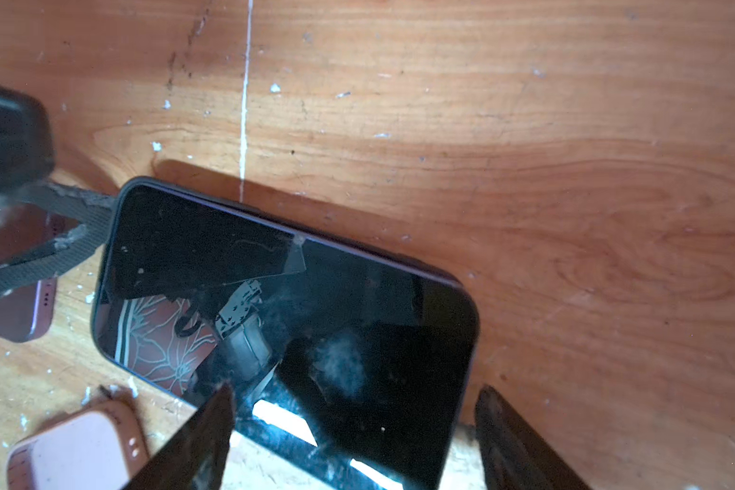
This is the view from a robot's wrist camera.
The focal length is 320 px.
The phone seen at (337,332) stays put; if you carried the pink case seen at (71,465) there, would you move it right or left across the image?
right
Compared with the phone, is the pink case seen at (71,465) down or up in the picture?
down
